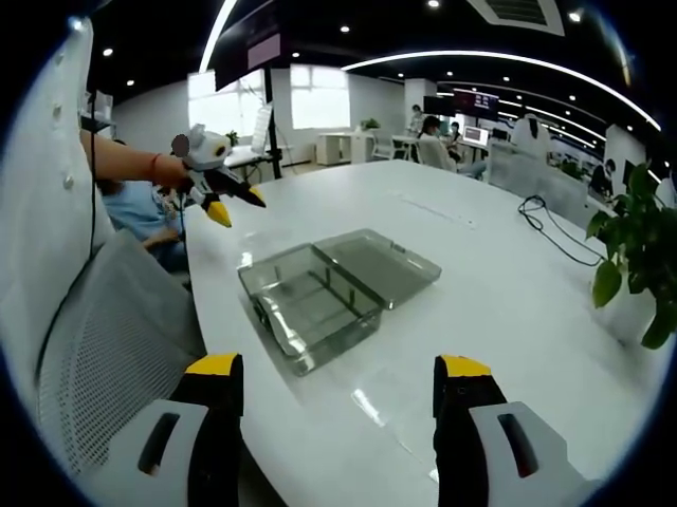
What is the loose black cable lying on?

The white table

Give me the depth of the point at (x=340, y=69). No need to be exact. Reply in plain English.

That's 422 cm.

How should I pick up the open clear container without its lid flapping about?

Close the lid gently first, then grip the container by its sides.

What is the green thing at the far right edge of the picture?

A leafy plant

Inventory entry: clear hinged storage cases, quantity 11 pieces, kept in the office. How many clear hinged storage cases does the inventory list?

11 pieces

